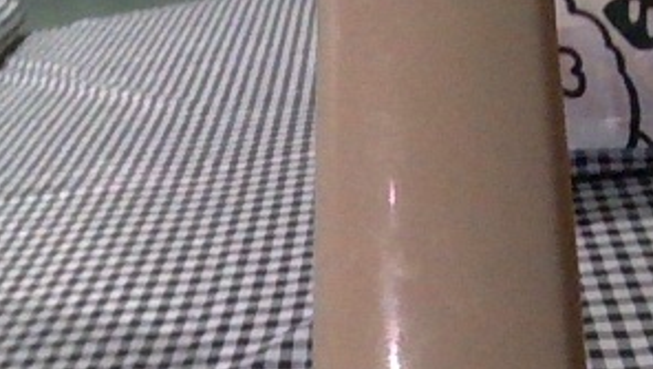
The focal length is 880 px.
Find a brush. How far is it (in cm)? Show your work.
Location: (444, 186)
Edge pixels: (317, 277), (577, 269)
Size in the image = sqrt((577 - 317)**2 + (277 - 269)**2) = 260 px
Real size ~ 2.4 cm
Distance = focal length * real size / size in the image = 880 * 2.4 / 260 = 8.1 cm
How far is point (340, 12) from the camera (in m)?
0.090
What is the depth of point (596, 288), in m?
0.677
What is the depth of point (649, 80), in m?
0.708
